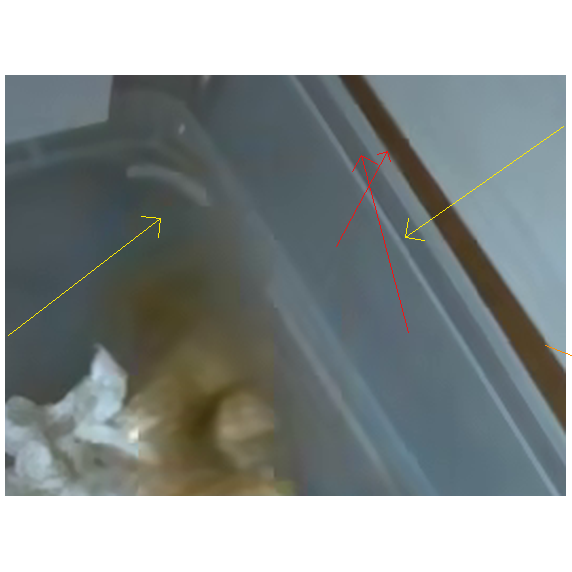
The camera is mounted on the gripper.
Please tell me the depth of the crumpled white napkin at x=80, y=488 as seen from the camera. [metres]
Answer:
0.253
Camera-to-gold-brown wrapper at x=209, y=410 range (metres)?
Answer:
0.298
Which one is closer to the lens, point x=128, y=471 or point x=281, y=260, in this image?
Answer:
point x=128, y=471
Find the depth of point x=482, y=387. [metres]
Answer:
0.363
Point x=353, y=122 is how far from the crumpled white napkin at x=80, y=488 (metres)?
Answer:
0.260
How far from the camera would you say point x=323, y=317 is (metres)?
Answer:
0.347
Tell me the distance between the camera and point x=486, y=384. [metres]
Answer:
0.365
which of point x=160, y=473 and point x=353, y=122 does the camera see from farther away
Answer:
point x=353, y=122
